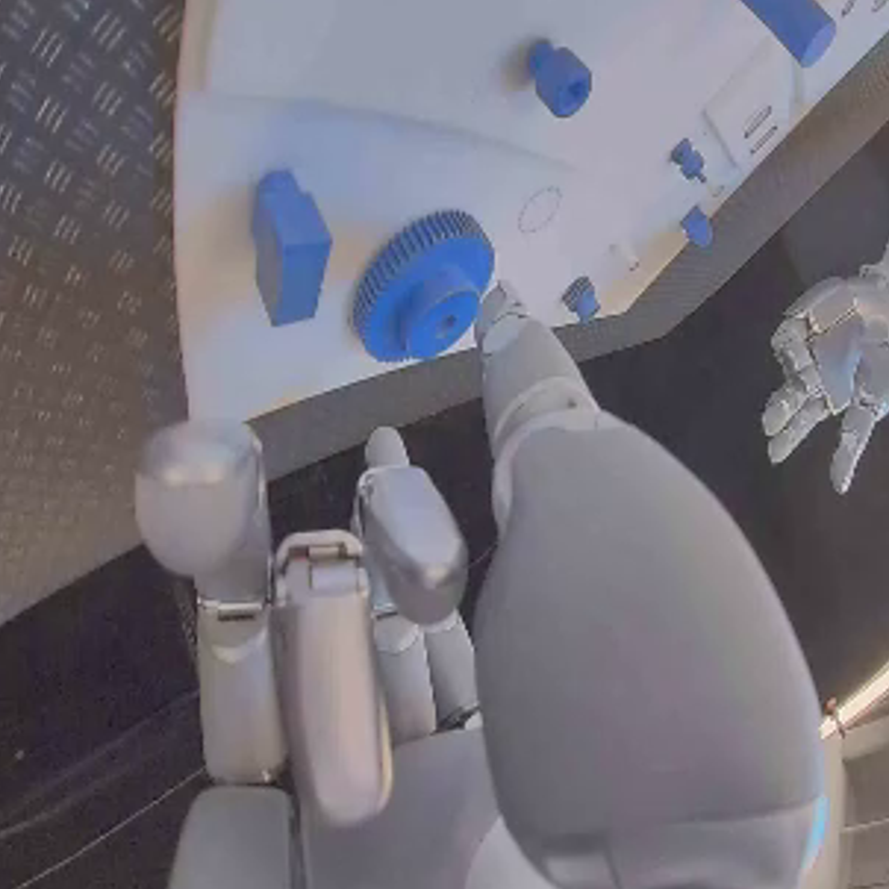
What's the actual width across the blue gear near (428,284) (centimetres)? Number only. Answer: 5.4
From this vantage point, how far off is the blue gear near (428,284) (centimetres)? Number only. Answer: 13.1
